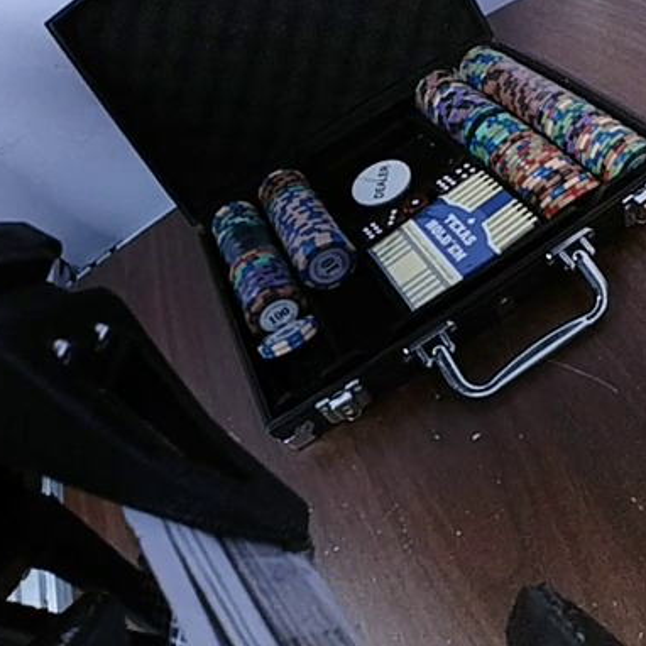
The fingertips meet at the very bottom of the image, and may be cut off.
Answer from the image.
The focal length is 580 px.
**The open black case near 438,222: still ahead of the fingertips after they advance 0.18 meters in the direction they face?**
Yes.

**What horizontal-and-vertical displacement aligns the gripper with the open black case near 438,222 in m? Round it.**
Right by 0.08 meters, up by 0.00 meters.

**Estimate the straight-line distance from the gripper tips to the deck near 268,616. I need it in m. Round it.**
0.01 meters.

